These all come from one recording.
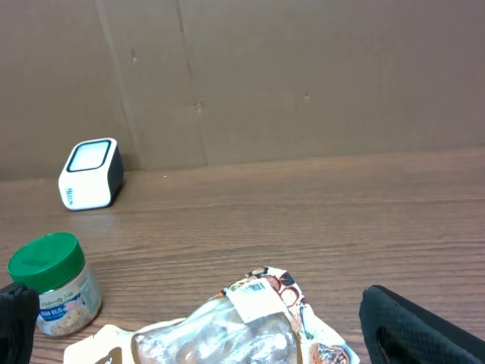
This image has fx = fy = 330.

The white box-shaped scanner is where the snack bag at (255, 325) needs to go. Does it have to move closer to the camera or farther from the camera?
farther
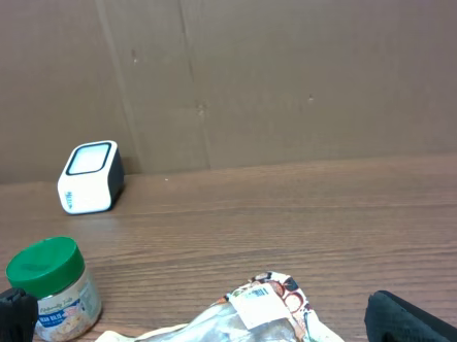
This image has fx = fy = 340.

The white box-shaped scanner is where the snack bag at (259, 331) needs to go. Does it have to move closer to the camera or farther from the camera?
farther
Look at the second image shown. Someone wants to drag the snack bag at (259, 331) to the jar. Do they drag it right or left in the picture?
left
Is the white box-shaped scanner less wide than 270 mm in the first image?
Yes
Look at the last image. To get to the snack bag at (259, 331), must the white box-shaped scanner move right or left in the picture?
right
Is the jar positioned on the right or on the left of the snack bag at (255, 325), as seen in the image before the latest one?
left
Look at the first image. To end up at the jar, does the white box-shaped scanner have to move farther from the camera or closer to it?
closer
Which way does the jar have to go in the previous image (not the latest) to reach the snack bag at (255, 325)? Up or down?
down
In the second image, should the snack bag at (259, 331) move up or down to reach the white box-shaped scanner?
up
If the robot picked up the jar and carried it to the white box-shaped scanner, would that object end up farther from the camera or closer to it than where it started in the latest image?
farther
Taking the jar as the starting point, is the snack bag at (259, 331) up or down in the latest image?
down
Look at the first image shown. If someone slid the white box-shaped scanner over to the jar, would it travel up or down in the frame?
down
